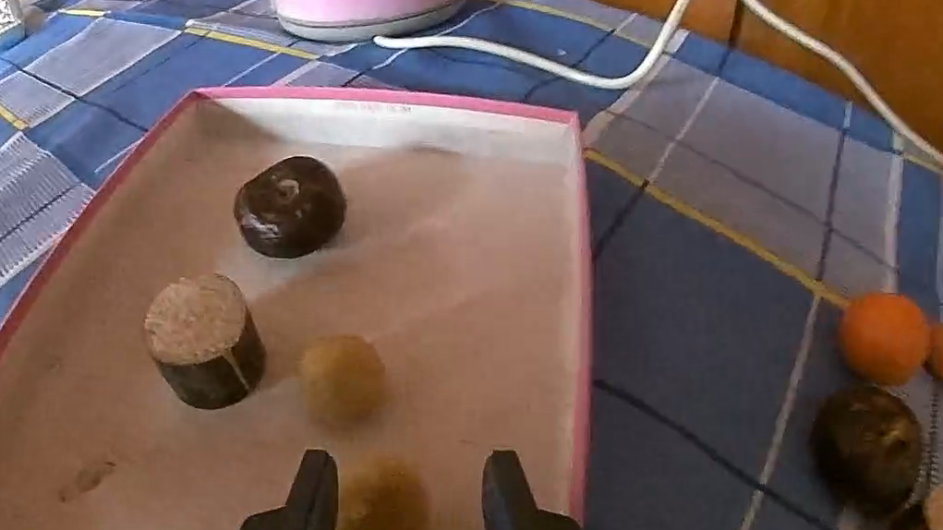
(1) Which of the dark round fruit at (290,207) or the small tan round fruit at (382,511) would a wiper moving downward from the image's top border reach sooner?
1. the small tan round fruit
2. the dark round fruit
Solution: 2.
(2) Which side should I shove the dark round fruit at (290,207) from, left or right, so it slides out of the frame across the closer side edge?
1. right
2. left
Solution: 1.
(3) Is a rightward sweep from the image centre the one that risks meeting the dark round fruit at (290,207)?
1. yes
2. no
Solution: 2.
